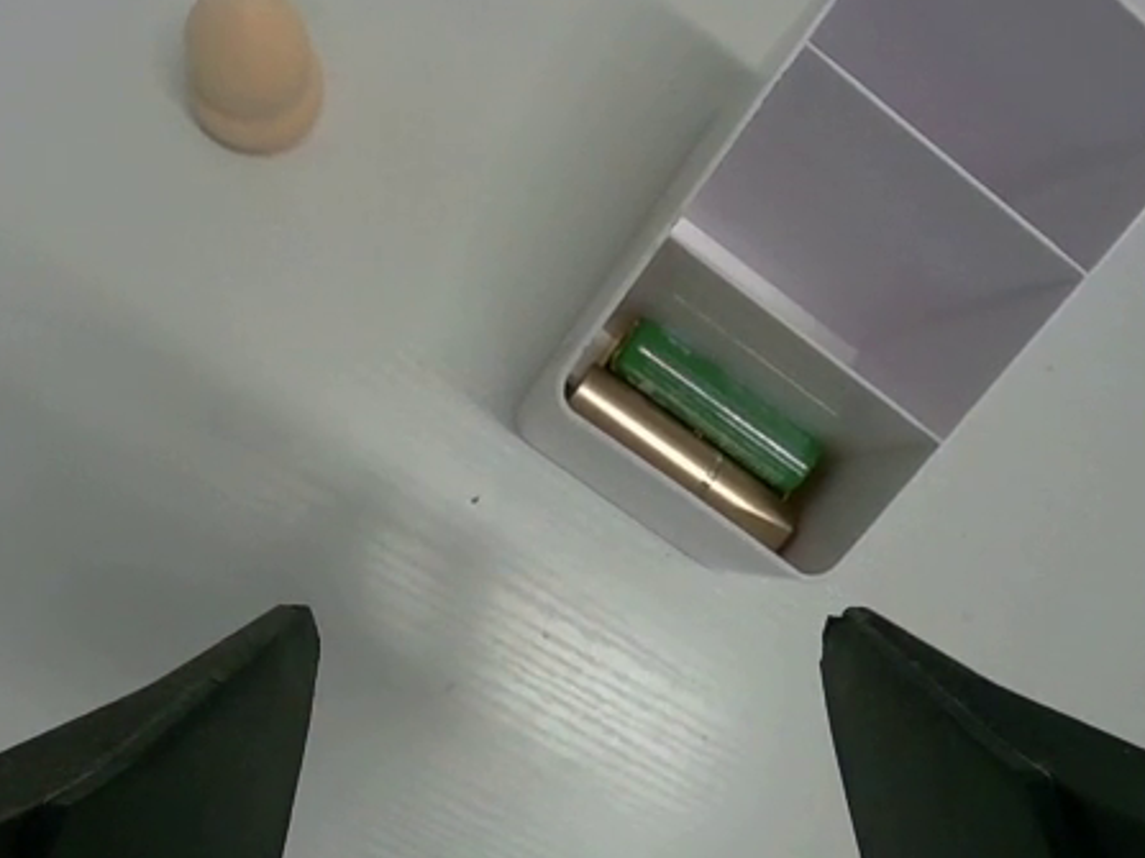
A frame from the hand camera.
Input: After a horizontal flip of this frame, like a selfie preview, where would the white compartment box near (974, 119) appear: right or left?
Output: left
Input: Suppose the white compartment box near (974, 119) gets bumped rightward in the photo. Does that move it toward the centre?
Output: no
